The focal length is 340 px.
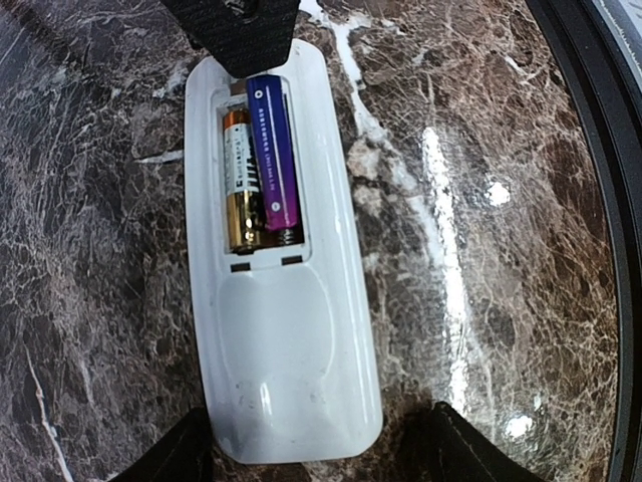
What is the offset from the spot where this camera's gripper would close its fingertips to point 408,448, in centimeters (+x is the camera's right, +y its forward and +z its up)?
(2.8, 0.1, -1.2)

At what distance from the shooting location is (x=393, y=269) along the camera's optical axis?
0.104 meters

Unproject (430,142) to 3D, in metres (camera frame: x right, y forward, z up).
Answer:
(0.041, 0.111, 0.035)

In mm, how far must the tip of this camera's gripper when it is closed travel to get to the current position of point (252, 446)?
22

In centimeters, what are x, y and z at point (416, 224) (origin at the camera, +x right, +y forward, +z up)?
(3.3, 10.6, 0.6)

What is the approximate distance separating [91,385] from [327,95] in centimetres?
13.2

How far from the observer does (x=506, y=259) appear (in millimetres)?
102

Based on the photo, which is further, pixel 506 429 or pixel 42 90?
pixel 42 90

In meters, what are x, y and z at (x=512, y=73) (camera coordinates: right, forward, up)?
(0.083, 0.114, 0.070)

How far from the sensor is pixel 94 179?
0.118m

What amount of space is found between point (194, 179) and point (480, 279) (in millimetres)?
95

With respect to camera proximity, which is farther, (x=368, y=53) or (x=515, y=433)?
(x=368, y=53)

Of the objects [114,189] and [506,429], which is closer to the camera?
[506,429]

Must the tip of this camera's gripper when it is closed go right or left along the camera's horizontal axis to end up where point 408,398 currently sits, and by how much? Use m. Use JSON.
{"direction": "right", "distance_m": 0.027}

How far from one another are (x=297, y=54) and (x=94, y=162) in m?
0.091

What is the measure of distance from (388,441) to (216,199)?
91 mm

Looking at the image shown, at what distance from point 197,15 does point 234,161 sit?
0.043 meters

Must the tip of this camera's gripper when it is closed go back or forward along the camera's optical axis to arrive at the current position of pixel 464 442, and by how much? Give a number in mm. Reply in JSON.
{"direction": "back", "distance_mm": 25}

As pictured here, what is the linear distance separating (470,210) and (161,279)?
0.107 metres

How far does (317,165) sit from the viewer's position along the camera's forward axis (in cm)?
9.2

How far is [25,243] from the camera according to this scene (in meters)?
0.116

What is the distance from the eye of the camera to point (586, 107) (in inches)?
4.32

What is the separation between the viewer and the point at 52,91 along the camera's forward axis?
131 millimetres

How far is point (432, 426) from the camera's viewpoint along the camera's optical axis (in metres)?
0.088

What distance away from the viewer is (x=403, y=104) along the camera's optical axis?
0.374 ft
